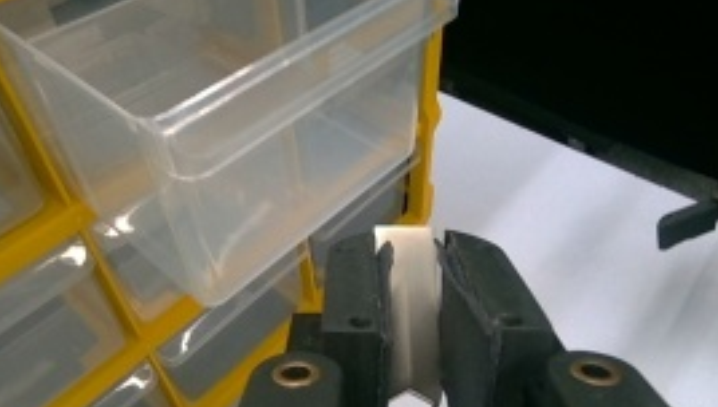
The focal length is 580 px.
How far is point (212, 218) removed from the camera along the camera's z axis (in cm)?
16.7

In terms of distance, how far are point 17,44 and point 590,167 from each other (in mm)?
514

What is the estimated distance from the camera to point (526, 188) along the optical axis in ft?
1.792

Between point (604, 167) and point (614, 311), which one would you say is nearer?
point (614, 311)

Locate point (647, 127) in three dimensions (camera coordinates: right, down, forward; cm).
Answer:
(69.4, -18.2, 142.7)

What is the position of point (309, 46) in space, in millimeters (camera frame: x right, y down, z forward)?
(-13, -42, 160)

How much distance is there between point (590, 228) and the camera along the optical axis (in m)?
0.509

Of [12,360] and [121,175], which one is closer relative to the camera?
[121,175]

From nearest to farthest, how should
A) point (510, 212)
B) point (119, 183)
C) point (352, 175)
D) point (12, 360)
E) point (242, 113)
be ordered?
point (242, 113) < point (119, 183) < point (352, 175) < point (12, 360) < point (510, 212)

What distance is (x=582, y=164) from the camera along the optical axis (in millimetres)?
570

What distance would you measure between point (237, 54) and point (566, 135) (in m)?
1.472

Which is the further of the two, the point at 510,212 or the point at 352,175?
the point at 510,212

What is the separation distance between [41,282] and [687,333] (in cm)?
42.8

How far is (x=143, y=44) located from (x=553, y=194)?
42.6 cm

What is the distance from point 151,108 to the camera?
215mm

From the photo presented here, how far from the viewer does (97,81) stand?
19.5 cm

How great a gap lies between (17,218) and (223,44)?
0.339 feet

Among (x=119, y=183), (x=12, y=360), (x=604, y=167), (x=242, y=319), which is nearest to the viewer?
(x=119, y=183)

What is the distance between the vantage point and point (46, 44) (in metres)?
0.178

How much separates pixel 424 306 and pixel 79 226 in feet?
0.619

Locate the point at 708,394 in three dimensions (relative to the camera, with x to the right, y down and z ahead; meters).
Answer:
(0.242, 0.133, 0.394)

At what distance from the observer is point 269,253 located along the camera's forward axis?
20.1cm

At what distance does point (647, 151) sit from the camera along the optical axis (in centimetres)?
146.2
